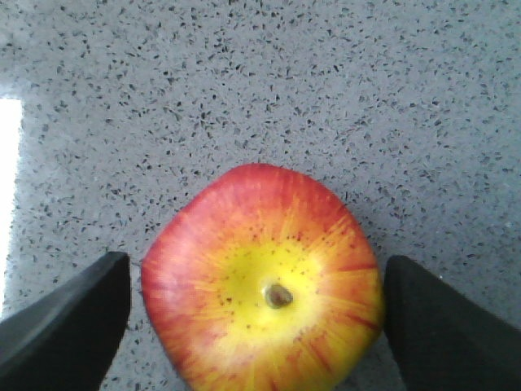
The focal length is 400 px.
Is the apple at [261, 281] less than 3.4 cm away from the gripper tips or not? yep
